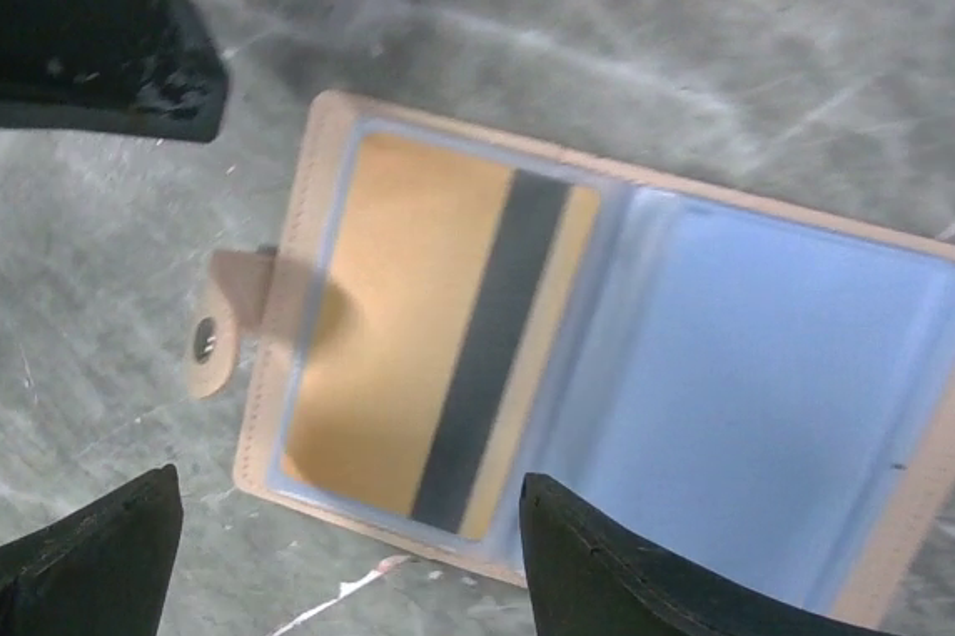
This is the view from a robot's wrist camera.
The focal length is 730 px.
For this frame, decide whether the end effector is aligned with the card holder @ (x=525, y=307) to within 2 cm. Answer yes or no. No
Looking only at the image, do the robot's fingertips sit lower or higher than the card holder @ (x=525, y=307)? Lower
